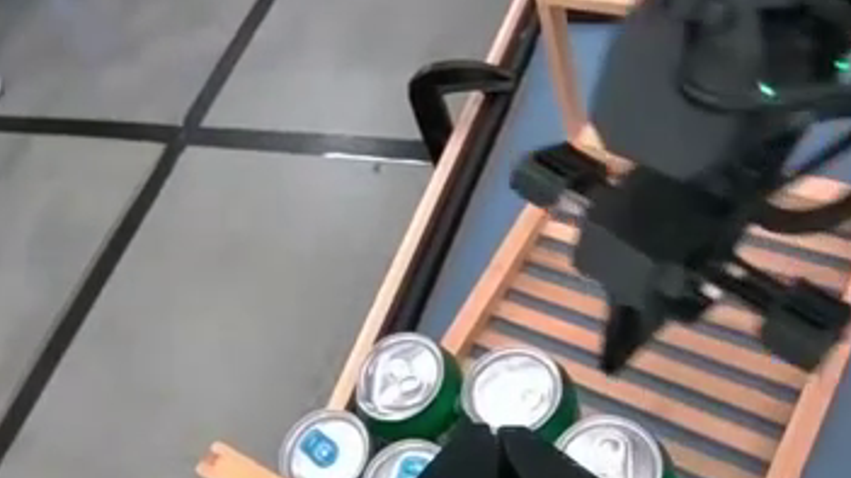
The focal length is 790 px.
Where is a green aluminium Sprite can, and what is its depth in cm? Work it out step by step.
Pixel: (408, 377)
Endpoints: (357, 387), (459, 387)
Apparent size = 459 - 357 = 102 px
Physical size ≈ 5.9 cm
Distance from the camera = focal length · physical size / apparent size = 790 · 5.9 / 102 = 45.7 cm
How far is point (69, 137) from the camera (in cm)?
252.5
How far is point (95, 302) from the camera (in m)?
2.08
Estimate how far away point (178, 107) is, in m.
2.44
